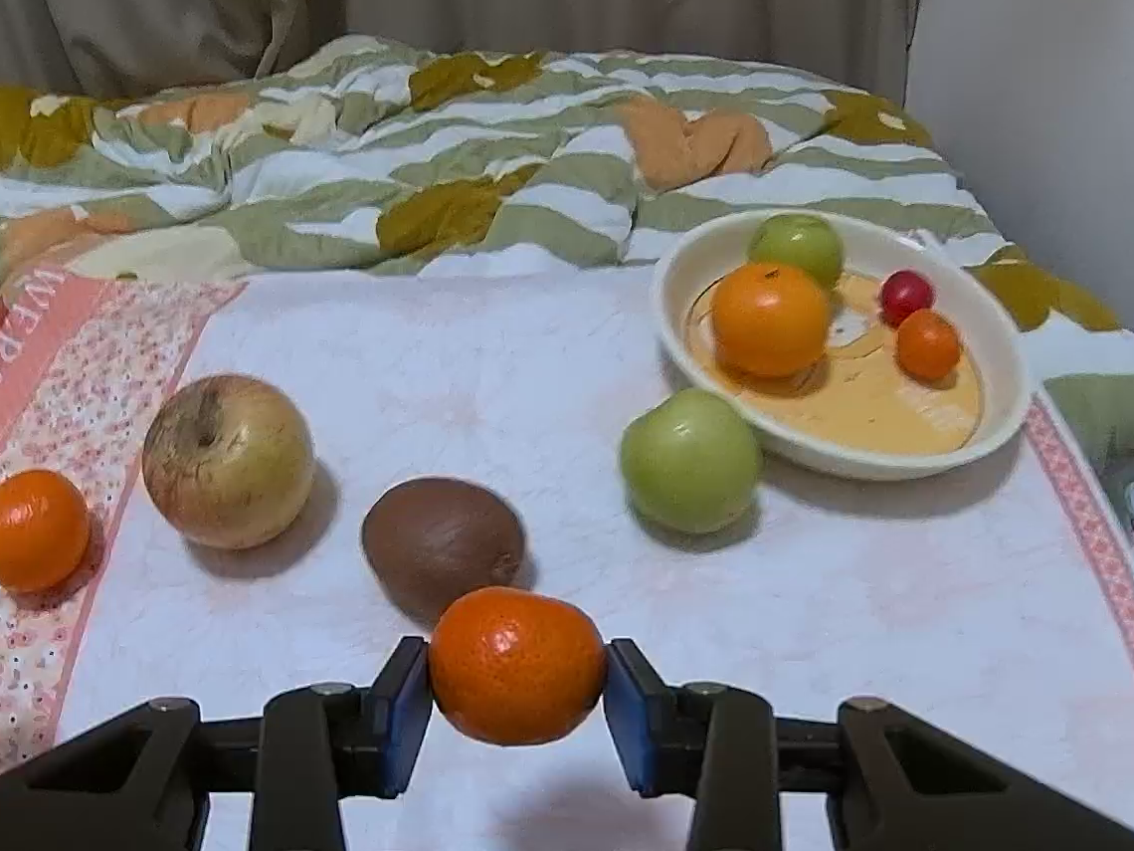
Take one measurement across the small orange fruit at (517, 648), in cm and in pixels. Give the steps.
Physical size ≈ 2.9 cm
Edge pixels: (517, 589), (517, 744)
Size in the image = 744 − 589 = 155 px
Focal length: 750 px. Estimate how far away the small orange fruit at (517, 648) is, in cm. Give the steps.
Depth = focal length × physical size ÷ size in the image = 750 × 2.9 ÷ 155 = 14.0 cm
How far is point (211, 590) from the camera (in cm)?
29.2
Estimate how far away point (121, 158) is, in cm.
90.2
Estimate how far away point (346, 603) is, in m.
0.285
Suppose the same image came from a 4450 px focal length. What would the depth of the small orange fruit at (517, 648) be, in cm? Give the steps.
Depth = focal length × physical size ÷ size in the image = 4450 × 2.9 ÷ 155 = 83.3 cm
